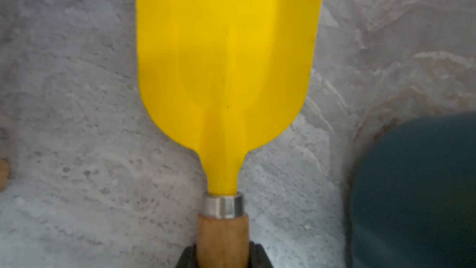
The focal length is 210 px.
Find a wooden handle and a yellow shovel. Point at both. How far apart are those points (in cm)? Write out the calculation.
Wooden handle: at (222, 237), depth ≈ 7.5 cm
Yellow shovel: at (228, 2), depth ≈ 8.1 cm
Offset across the image ≈ 8.3 cm
Depth offset = 8.1 − 7.5 = 0.6 cm
Total distance = √(offset across the image² + depth offset²) = √(8.3² + 0.6²) = 8.3 cm
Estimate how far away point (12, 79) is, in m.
0.08
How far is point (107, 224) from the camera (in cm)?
8.8
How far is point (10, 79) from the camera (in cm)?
7.9
